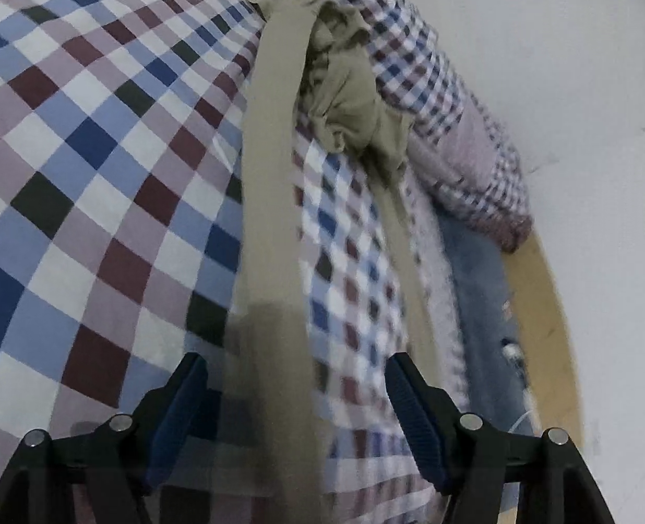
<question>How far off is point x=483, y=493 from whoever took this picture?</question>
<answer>Approximately 4.9 cm.</answer>
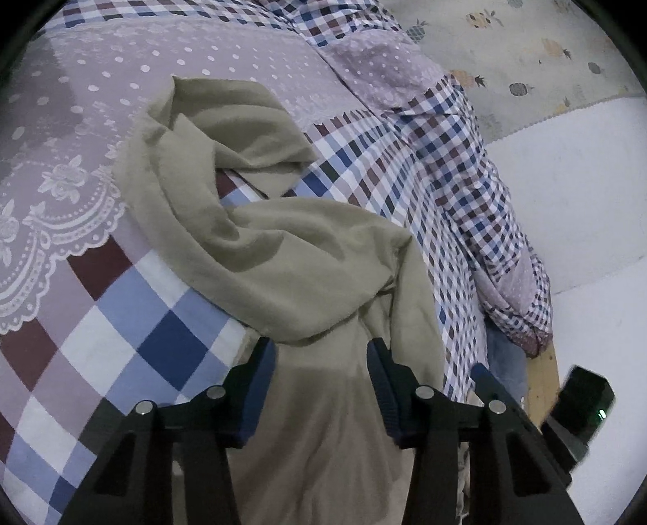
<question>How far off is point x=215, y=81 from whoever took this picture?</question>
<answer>Approximately 11.6 cm.</answer>
